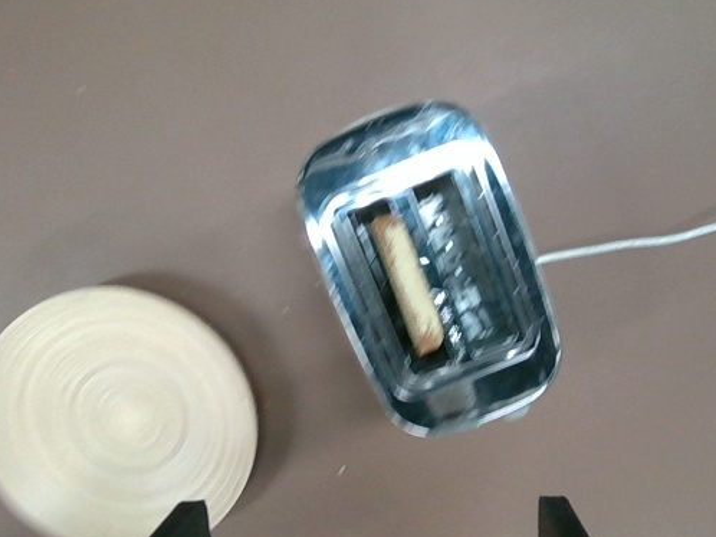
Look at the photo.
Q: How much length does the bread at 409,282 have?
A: 11.0 cm
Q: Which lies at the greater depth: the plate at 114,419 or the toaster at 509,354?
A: the plate
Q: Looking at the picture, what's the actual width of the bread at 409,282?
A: 2.7 cm
